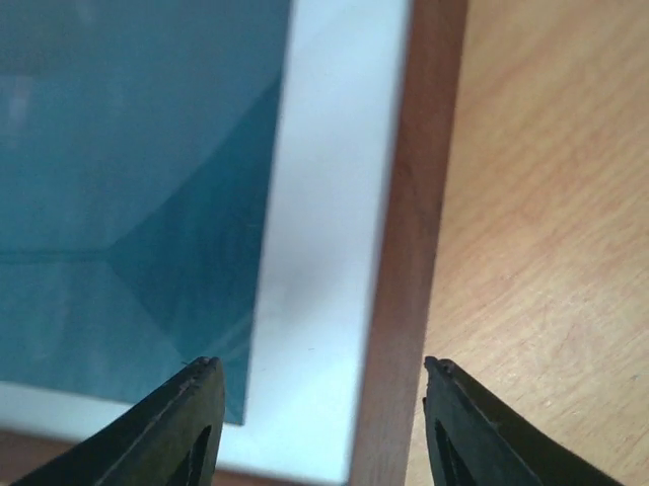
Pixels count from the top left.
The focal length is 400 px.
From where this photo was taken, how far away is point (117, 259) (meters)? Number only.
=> 0.175
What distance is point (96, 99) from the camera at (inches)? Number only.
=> 6.8
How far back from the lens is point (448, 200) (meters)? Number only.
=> 0.158
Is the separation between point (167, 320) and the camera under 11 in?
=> yes
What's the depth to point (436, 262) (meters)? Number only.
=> 0.160
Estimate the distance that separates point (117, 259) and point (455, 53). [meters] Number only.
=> 0.167
